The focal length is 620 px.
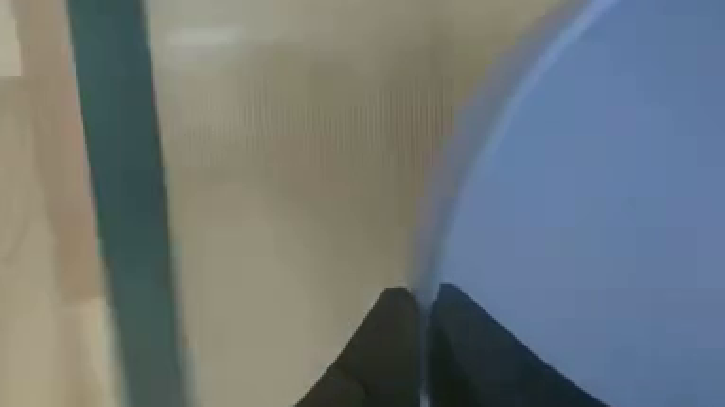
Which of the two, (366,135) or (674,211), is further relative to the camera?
(366,135)

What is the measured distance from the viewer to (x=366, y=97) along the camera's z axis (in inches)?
8.24

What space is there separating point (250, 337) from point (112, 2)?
0.398 ft

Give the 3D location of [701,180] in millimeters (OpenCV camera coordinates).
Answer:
(78, -5, 141)

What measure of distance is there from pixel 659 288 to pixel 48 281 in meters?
0.188

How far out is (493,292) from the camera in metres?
0.130

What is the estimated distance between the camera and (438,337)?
0.085m

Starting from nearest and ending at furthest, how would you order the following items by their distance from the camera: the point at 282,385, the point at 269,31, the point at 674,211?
the point at 674,211
the point at 269,31
the point at 282,385

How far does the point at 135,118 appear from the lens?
20.2 cm

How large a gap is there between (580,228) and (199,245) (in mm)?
129

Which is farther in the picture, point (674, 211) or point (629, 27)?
point (674, 211)

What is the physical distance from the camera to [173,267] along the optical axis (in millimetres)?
212

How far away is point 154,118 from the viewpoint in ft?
0.665

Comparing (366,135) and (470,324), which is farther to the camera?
(366,135)

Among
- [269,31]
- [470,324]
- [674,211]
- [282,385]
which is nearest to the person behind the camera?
[470,324]

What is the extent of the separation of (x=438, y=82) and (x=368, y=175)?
4.0 centimetres

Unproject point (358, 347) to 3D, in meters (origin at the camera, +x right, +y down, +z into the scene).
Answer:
(0.000, 0.019, 0.081)

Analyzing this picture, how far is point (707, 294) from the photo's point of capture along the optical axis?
0.488 ft

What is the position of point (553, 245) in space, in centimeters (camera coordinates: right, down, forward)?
(4.1, 0.9, 13.4)

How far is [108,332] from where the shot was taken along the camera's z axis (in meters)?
0.214

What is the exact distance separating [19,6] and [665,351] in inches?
8.28

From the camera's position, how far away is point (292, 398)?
226 millimetres

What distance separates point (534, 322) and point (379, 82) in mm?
105
